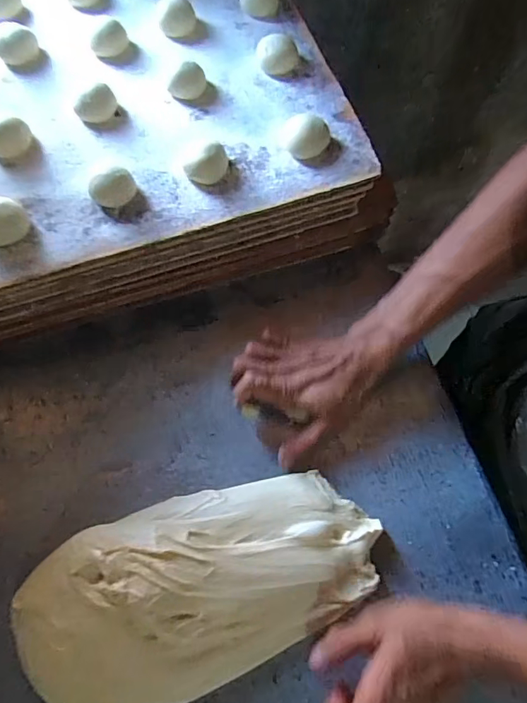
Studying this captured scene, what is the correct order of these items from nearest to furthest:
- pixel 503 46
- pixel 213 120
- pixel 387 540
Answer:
pixel 387 540, pixel 213 120, pixel 503 46

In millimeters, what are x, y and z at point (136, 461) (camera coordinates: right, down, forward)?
(-125, 108, 469)

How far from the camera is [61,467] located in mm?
472

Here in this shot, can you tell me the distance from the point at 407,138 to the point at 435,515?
0.976m

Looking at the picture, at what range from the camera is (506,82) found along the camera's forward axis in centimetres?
105.3

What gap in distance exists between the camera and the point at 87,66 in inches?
20.48

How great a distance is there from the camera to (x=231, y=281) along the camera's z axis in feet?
1.746

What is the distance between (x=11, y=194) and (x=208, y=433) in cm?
30.5

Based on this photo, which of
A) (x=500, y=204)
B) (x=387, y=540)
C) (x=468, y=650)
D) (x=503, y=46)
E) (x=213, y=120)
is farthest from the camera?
(x=503, y=46)

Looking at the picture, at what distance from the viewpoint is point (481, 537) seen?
43.0 centimetres

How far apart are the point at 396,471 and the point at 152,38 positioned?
1.786 feet

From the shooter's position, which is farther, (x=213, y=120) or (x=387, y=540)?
(x=213, y=120)

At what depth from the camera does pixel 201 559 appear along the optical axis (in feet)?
1.304

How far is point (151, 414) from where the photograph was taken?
0.482m

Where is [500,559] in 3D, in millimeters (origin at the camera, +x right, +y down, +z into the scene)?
(211, 185, 422)

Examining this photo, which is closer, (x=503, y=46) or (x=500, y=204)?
(x=500, y=204)

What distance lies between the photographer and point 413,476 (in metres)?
0.454

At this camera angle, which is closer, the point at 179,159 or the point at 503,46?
the point at 179,159

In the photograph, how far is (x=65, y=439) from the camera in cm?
48.0

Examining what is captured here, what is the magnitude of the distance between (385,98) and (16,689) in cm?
111.2

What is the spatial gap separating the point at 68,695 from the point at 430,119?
3.966ft

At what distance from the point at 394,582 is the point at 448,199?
120.8 cm

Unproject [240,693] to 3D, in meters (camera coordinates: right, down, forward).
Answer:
(-0.019, 0.281, 0.396)
